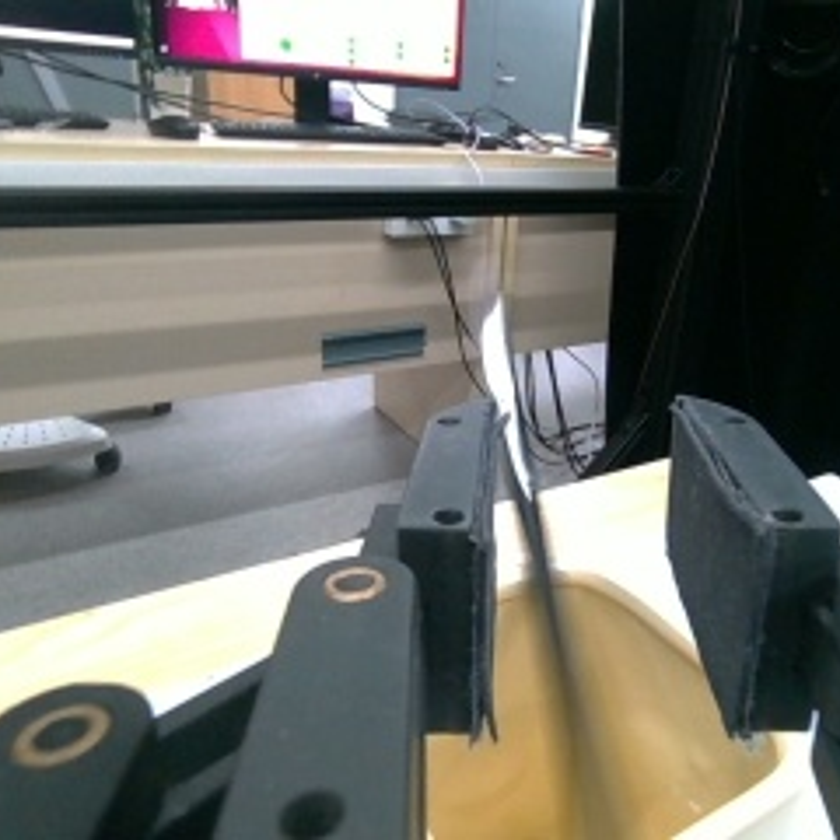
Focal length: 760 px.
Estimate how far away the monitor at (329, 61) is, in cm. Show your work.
Real size: about 60.7 cm
Opposite edges: (159, 61), (460, 61)
Size in the image = 460 - 159 = 301 px
Depth = focal length * real size / size in the image = 760 * 60.7 / 301 = 153.3 cm
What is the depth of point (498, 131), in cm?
161.9
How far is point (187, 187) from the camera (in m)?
0.91
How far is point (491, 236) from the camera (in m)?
1.50
